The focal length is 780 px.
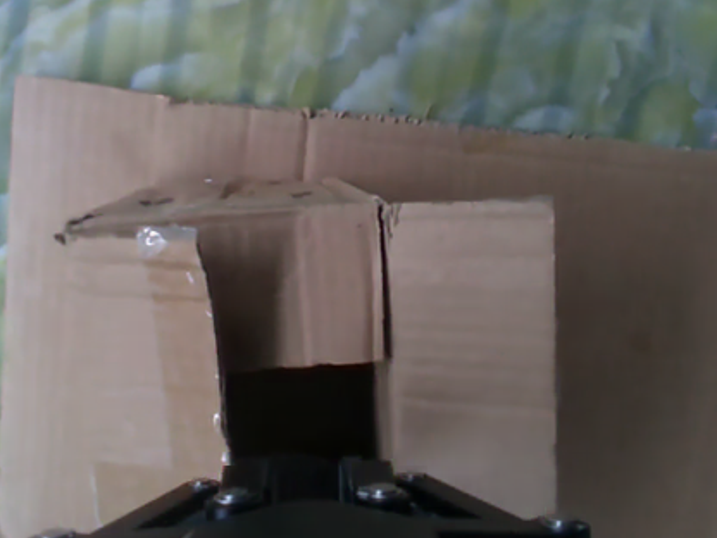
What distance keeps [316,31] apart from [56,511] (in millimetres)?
298

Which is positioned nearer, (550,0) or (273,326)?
(273,326)

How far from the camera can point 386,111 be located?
1.348 ft

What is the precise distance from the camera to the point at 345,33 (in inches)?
15.85

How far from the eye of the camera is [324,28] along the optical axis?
0.402 meters

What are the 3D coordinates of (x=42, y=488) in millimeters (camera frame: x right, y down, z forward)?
(-176, 122, 429)

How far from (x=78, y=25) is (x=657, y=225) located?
0.322 metres

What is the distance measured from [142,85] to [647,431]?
0.334m

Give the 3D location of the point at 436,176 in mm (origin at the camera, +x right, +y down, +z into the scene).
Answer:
(41, -49, 414)

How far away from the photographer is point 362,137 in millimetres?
407

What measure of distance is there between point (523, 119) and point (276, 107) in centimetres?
13.1

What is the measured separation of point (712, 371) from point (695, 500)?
76 mm

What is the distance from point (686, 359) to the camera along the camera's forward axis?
439 millimetres

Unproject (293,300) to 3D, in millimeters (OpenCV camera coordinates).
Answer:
(-18, 9, 215)

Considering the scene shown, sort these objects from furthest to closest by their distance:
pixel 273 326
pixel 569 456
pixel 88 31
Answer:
pixel 569 456
pixel 88 31
pixel 273 326

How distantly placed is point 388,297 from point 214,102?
0.228 meters

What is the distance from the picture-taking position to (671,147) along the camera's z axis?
0.423 meters

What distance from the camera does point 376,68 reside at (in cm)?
40.7

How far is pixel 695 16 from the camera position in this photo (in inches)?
16.30

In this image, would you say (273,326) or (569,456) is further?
(569,456)

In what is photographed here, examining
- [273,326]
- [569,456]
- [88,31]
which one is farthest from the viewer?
[569,456]

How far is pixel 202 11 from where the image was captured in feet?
1.301

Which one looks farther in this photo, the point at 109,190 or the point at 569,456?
the point at 569,456
